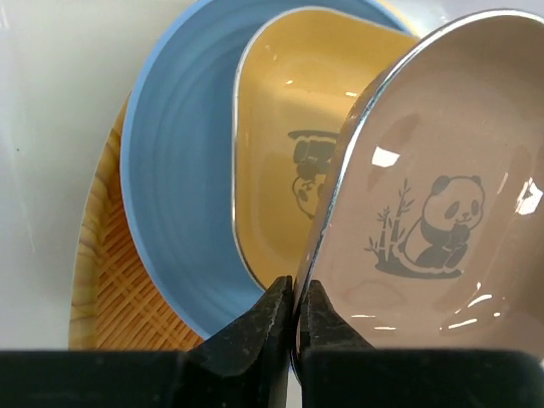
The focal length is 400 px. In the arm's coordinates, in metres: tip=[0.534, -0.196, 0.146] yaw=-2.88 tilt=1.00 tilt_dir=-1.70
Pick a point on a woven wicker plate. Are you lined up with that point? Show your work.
Woven wicker plate: pixel (120, 312)
Spot straight below the gripper: (247, 277)
Error right in the image ~ -0.056 m
Error up in the image ~ -0.015 m
Image right, in the arm's axes = (cos(yaw), sin(yaw)) = (cos(-2.88), sin(-2.88)) = (-0.966, -0.259)
Image up, in the arm's axes = (-sin(yaw), cos(yaw)) = (0.259, -0.966)
Move = error right * image right + error up * image up = -0.056 * (-0.966, -0.259) + (-0.015) * (0.259, -0.966) = (0.050, 0.029) m
Target = tip + move = (0.534, -0.196) + (0.050, 0.029) = (0.584, -0.167) m
Length of the move = sqrt(0.050**2 + 0.029**2) = 0.058 m
Lined up (within 0.02 m)? 0.058 >= 0.02, so no
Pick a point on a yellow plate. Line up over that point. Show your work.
Yellow plate: pixel (298, 86)
Spot straight below the gripper: (247, 277)
Error right in the image ~ 0.018 m
Error up in the image ~ 0.093 m
Image right, in the arm's axes = (cos(yaw), sin(yaw)) = (cos(-2.88), sin(-2.88)) = (-0.966, -0.259)
Image up, in the arm's axes = (-sin(yaw), cos(yaw)) = (0.259, -0.966)
Move = error right * image right + error up * image up = 0.018 * (-0.966, -0.259) + 0.093 * (0.259, -0.966) = (0.007, -0.095) m
Target = tip + move = (0.534, -0.196) + (0.007, -0.095) = (0.541, -0.291) m
Length of the move = sqrt(0.007**2 + (-0.095)**2) = 0.095 m
Lined up to begin with (within 0.02 m)? 0.095 >= 0.02, so no
